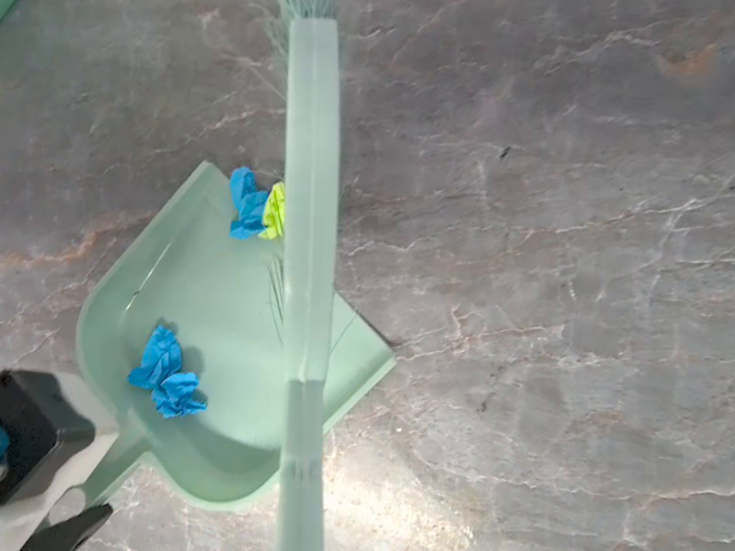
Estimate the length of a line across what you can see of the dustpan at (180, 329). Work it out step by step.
True size ≈ 15.8 cm
Edges: (176, 191), (186, 498)
Size in the image = √((186 - 176)² + (498 - 191)²) = 307 px
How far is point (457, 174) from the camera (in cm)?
25.2
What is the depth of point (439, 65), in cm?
24.9
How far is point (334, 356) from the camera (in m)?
0.280
